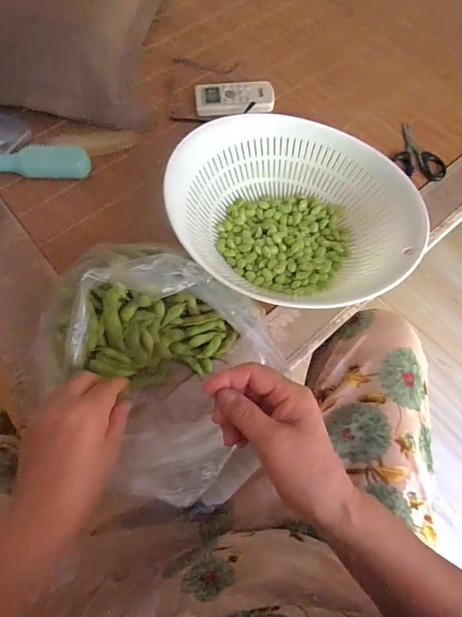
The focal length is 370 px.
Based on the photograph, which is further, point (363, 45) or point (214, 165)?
point (363, 45)

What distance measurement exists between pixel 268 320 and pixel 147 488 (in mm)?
224

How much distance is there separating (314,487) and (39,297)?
37.2 cm

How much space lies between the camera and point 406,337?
476mm

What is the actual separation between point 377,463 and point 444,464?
61.3cm

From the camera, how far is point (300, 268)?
443 millimetres

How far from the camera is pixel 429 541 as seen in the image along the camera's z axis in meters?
0.396

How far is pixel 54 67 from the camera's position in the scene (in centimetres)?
60.4

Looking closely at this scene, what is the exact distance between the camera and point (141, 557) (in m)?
0.410

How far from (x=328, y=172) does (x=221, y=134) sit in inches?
5.78

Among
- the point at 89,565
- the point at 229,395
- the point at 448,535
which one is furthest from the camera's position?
the point at 448,535

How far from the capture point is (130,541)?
16.39 inches

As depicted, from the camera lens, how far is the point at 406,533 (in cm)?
27.9

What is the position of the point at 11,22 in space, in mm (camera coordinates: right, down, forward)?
(-344, -448, 587)

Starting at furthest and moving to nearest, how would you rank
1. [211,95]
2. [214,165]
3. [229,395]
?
[211,95] → [214,165] → [229,395]

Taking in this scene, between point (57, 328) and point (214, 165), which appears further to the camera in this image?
point (214, 165)

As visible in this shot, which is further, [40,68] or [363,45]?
[363,45]

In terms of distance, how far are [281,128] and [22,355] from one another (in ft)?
1.367

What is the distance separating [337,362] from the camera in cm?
46.8

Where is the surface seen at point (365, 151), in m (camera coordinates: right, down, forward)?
(0.165, -0.191, 0.458)

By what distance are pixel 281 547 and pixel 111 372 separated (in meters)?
0.251

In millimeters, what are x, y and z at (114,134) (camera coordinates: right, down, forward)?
(-187, -280, 604)

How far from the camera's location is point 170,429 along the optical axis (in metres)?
0.396
